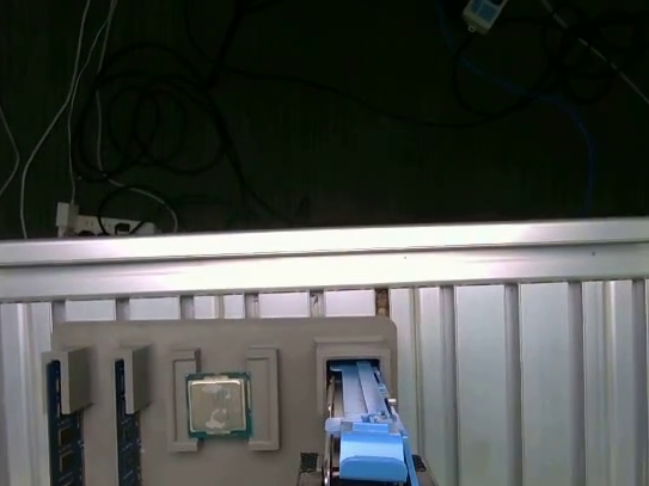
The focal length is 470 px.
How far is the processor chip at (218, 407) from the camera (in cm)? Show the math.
Physical span ≈ 3.5 cm
Edges: (217, 374), (219, 435)
Span in the image = √((219 − 217)² + (435 − 374)²) = 61 px
Depth = focal length × physical span / span in the image = 470 × 3.5 / 61 = 27.0 cm
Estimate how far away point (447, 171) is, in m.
1.131
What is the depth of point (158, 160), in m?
1.127
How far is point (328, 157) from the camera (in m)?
1.127
